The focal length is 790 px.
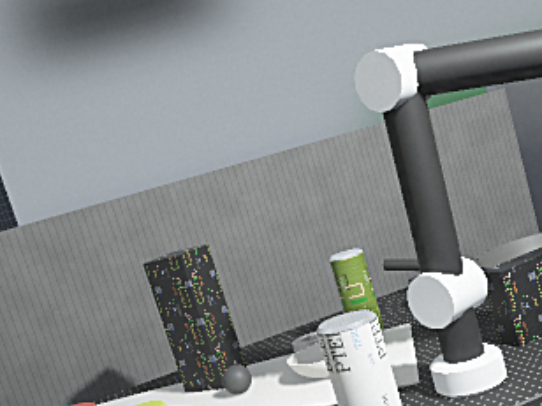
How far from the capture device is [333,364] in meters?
0.803

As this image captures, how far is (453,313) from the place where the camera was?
0.815m

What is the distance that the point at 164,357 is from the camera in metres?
1.579

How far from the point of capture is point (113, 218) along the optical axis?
156.2 cm

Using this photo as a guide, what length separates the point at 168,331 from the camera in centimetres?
118.0

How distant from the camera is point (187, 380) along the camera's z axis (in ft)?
3.875

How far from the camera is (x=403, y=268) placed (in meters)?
1.395
